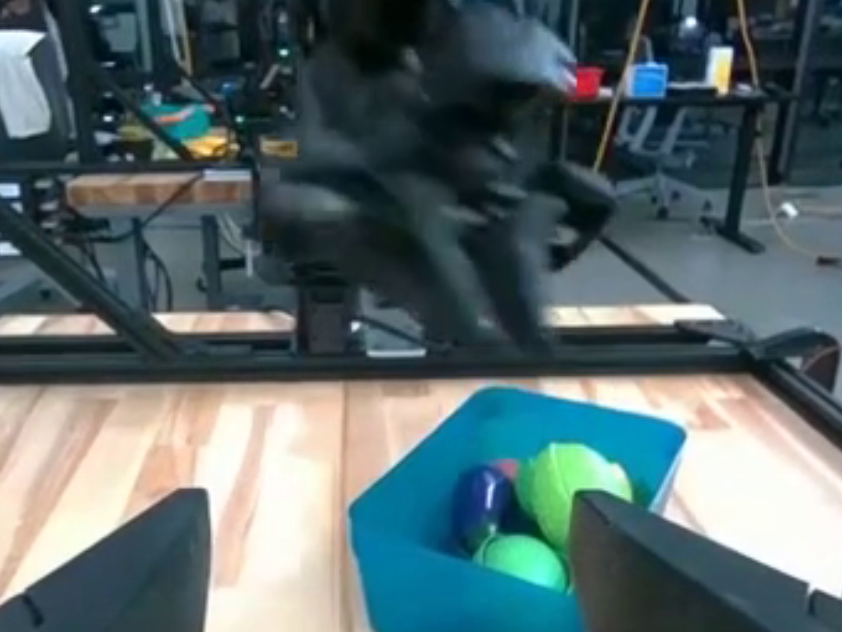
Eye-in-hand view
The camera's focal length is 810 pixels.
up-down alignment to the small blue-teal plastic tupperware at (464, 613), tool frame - down 6.5 in
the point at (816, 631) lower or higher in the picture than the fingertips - lower
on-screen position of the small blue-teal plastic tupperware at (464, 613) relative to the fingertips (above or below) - below
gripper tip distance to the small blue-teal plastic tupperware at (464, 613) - 10.4 in
